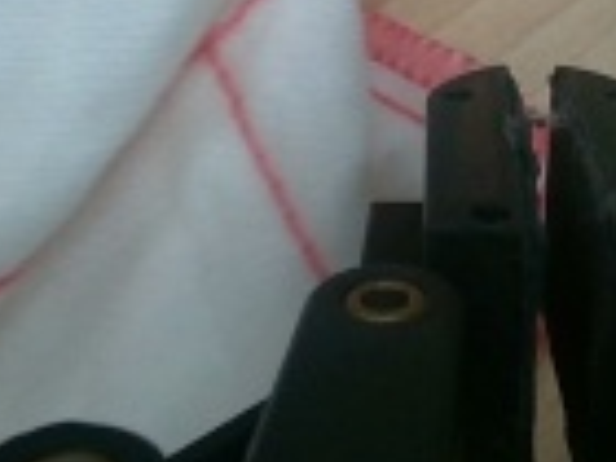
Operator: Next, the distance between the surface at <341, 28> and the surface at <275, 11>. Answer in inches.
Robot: ~0.4 in
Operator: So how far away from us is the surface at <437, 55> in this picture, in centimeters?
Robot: 13.8 cm, roughly.
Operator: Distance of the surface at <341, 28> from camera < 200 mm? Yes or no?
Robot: yes
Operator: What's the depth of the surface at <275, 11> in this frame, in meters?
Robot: Close to 0.140 m.
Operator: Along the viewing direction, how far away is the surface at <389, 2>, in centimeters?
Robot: That's 14.3 cm.
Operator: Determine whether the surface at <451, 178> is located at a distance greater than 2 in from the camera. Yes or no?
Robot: yes
